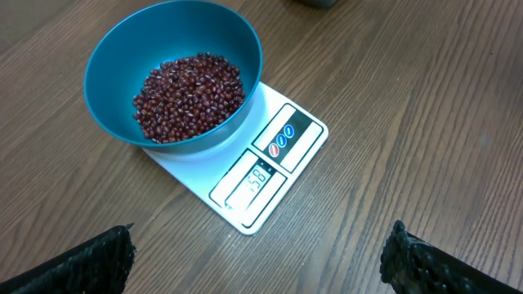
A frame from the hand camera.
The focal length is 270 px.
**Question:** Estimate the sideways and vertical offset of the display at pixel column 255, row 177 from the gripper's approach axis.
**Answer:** Left by 0.7 centimeters and down by 8.0 centimeters.

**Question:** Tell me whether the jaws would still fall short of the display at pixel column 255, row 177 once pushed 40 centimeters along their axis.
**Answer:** No.

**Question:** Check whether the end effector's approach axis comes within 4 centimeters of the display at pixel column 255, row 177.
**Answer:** No.

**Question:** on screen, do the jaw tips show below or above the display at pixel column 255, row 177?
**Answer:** Below.

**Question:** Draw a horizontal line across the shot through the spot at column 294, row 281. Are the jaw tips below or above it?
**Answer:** Above.

